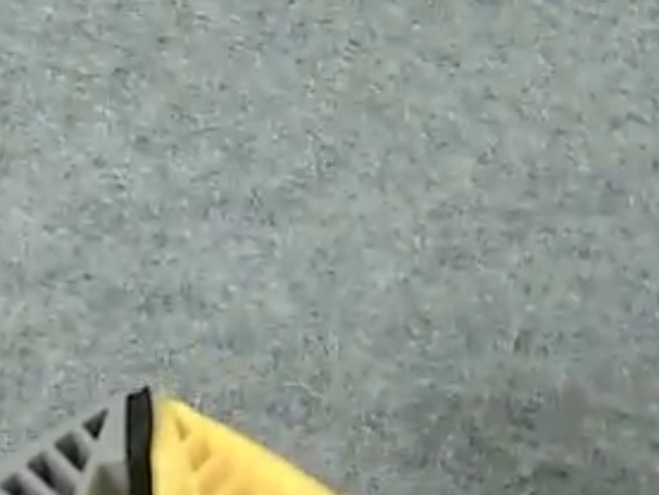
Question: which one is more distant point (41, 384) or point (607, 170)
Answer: Point (607, 170).

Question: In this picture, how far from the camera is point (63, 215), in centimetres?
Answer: 34.6 cm.

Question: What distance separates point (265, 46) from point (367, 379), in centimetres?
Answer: 13.1 cm.

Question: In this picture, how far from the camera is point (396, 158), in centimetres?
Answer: 38.6 cm.

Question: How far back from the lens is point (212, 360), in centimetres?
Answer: 33.5 cm.

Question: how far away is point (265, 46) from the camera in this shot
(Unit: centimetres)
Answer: 39.5 cm.

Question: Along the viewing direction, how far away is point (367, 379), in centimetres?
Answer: 34.5 cm.

